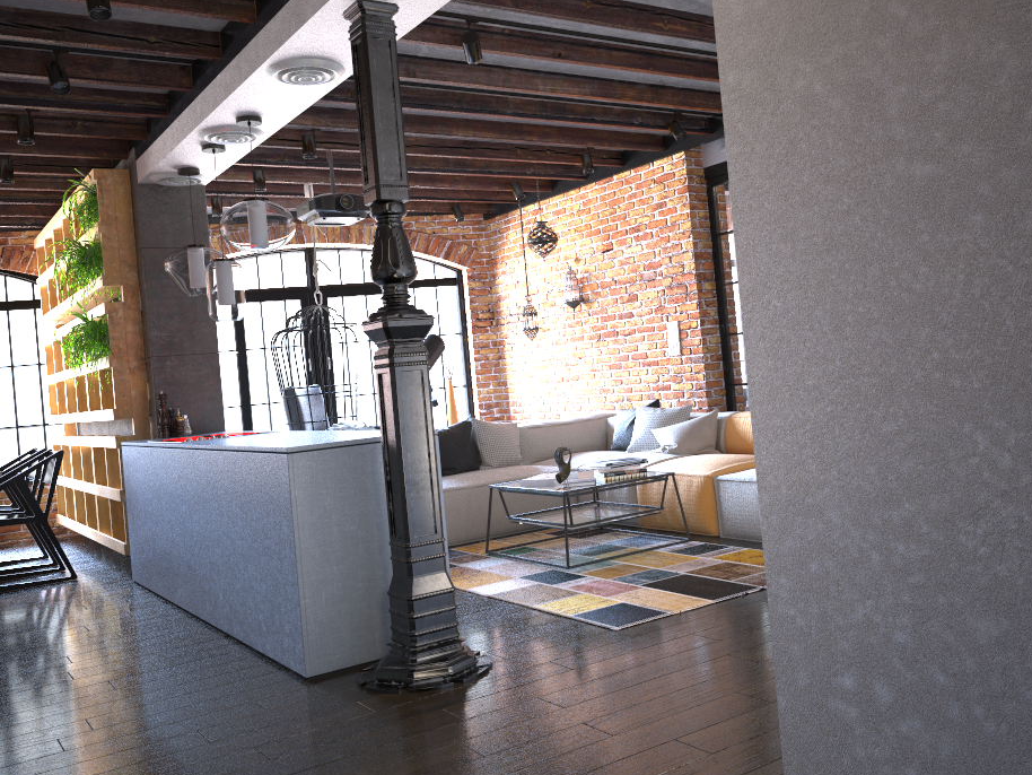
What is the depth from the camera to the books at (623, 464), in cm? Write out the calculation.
Edges: (595, 465), (646, 463)
True size parallel to the image plane ≈ 28.7 cm
Size in the image = sqrt((646 - 595)^2 + (465 - 463)^2) = 51 px
Focal length ≈ 1000 px
Depth = focal length * true size / size in the image = 1000 * 28.7 / 51 = 562.7 cm
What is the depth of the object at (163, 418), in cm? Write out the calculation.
Edges: (163, 391), (165, 438)
True size parallel to the image plane ≈ 28.4 cm
Size in the image = sqrt((165 - 163)^2 + (438 - 391)^2) = 47 px
Depth = focal length * true size / size in the image = 1000 * 28.4 / 47 = 604.3 cm
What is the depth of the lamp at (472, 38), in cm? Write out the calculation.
Edges: (466, 19), (476, 64)
True size parallel to the image plane ≈ 21.9 cm
Size in the image = sqrt((476 - 466)^2 + (64 - 19)^2) = 46 px
Depth = focal length * true size / size in the image = 1000 * 21.9 / 46 = 476.1 cm
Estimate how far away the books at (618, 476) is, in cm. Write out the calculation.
Edges: (594, 478), (647, 474)
True size parallel to the image plane ≈ 29.5 cm
Size in the image = sqrt((647 - 594)^2 + (478 - 474)^2) = 53 px
Depth = focal length * true size / size in the image = 1000 * 29.5 / 53 = 556.6 cm
